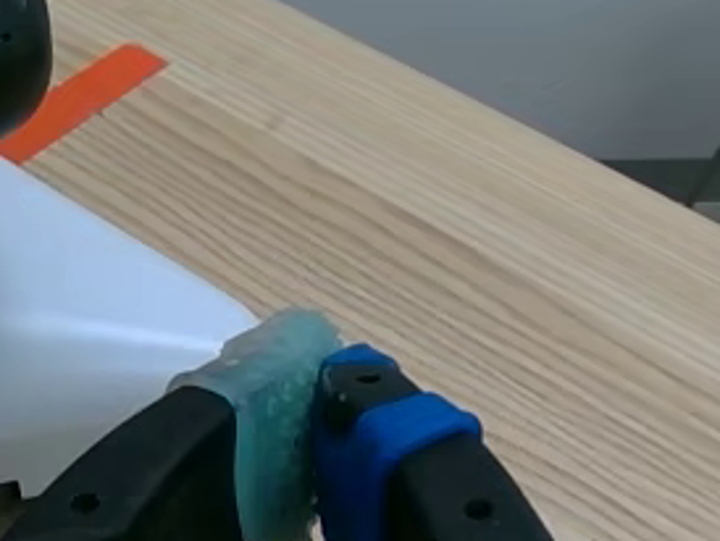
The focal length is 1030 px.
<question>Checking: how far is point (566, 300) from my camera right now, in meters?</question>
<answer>0.340 m from the camera.</answer>
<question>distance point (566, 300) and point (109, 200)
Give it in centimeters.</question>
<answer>15.4 cm</answer>
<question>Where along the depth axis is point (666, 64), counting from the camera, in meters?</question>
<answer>Around 1.300 m.</answer>
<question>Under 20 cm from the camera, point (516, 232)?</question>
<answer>No.</answer>
